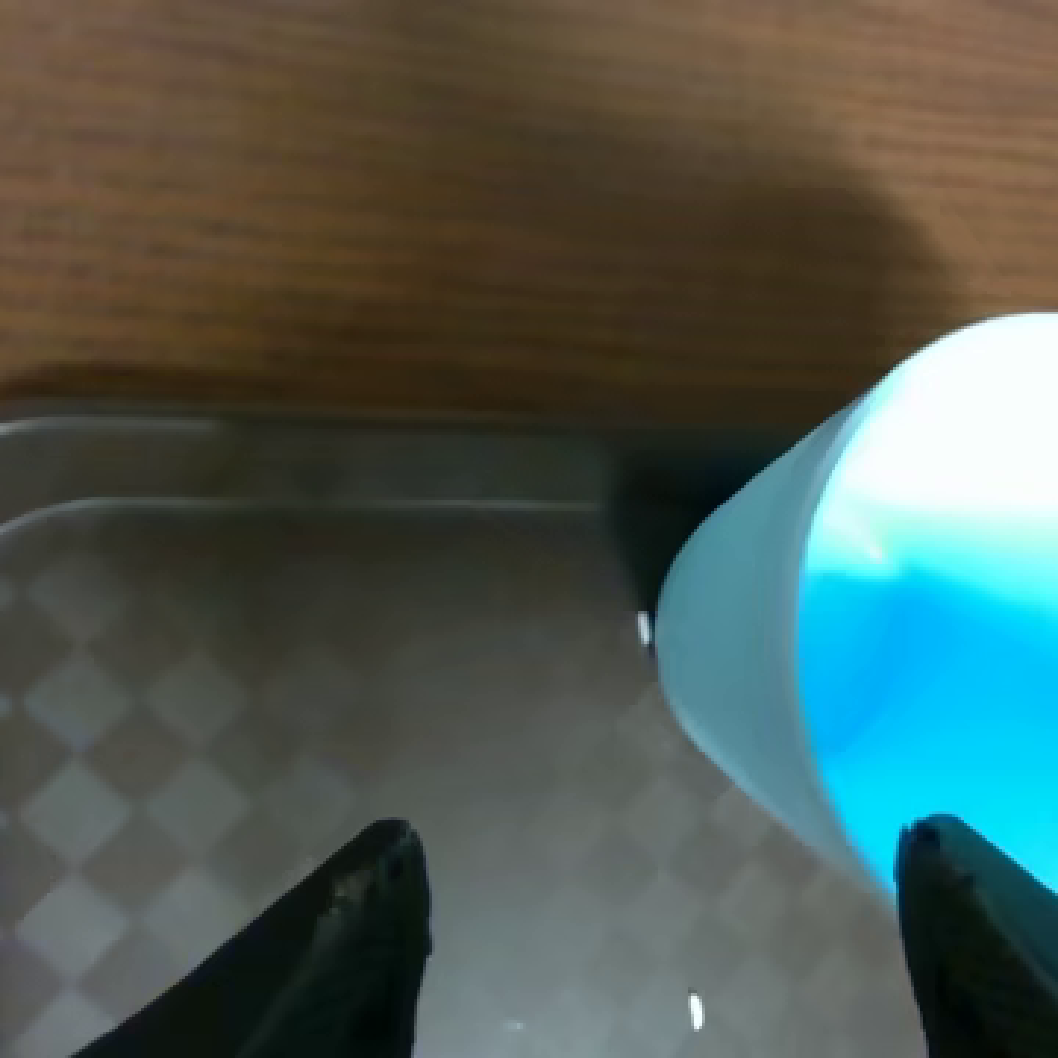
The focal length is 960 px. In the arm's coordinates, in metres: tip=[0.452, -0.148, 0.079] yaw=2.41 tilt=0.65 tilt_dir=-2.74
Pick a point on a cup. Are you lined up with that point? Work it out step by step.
Cup: pixel (1000, 615)
Where the gripper would land if lowered vertically: (518, 768)
Error right in the image ≈ 0.072 m
Error up in the image ≈ 0.028 m
Image right, in the arm's axes = (cos(yaw), sin(yaw)) = (cos(2.41), sin(2.41)) = (-0.744, 0.668)
Image up, in the arm's axes = (-sin(yaw), cos(yaw)) = (-0.668, -0.744)
Move = error right × image right + error up × image up = 0.072 × (-0.744, 0.668) + 0.028 × (-0.668, -0.744) = (-0.072, 0.027) m
Target = tip + move = (0.452, -0.148) + (-0.072, 0.027) = (0.380, -0.121) m
Length of the move = √((-0.072)² + 0.027²) = 0.077 m
Lined up (within 0.02 m)? 0.077 ≥ 0.02, so no
